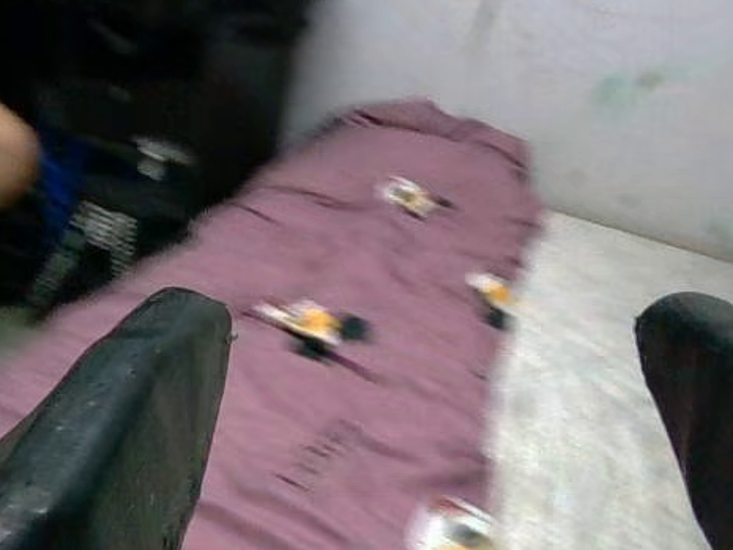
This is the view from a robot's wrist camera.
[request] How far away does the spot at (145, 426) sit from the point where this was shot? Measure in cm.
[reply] It's 6.8 centimetres away.
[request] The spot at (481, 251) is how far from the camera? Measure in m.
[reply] Somewhere near 0.981 metres.
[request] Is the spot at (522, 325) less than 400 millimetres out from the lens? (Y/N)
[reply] N
